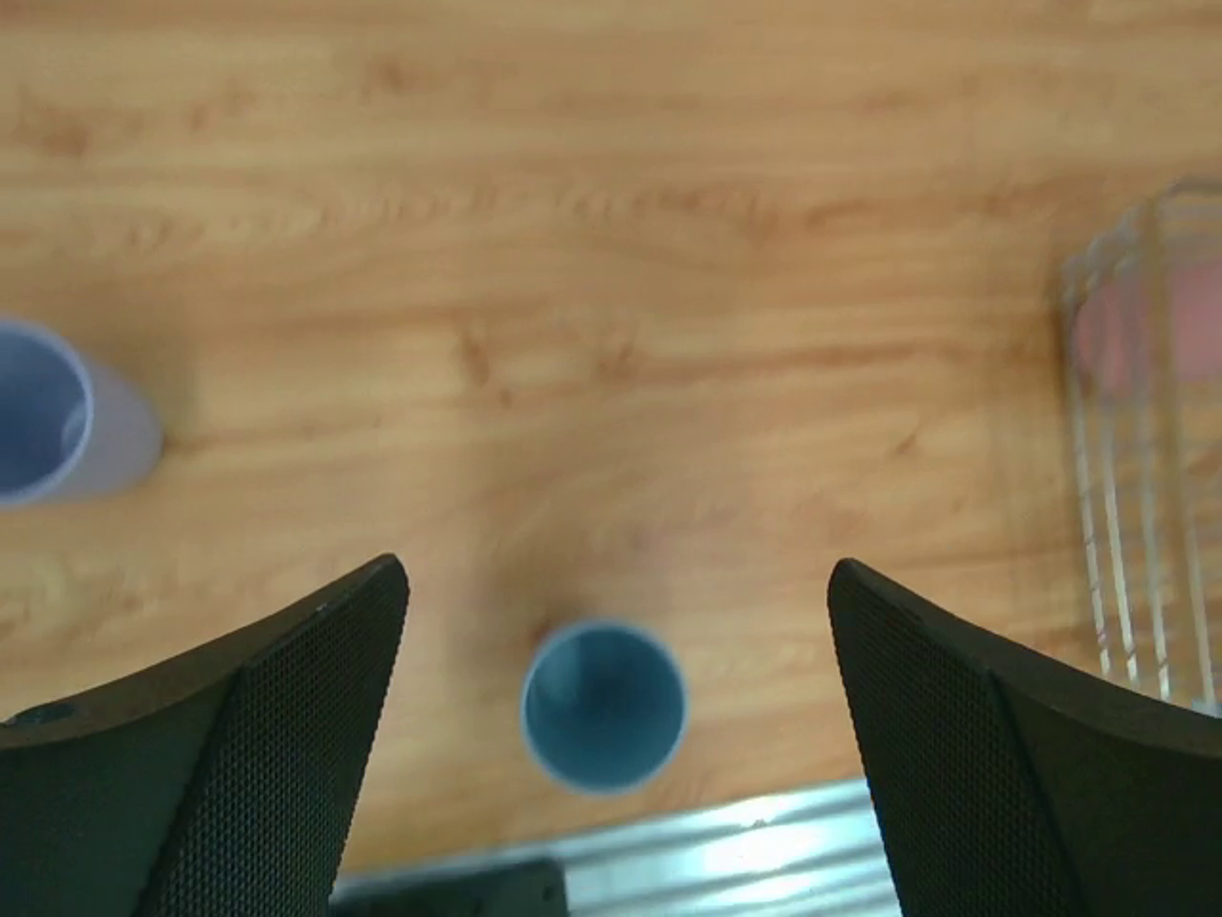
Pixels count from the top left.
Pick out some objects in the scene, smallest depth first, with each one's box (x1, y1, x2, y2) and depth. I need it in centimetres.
- light purple cup: [0, 319, 162, 508]; 40.3 cm
- teal cup: [519, 621, 687, 795]; 42.2 cm
- metal wire basket: [1062, 180, 1222, 714]; 43.3 cm
- pink object: [1073, 260, 1222, 395]; 46.0 cm

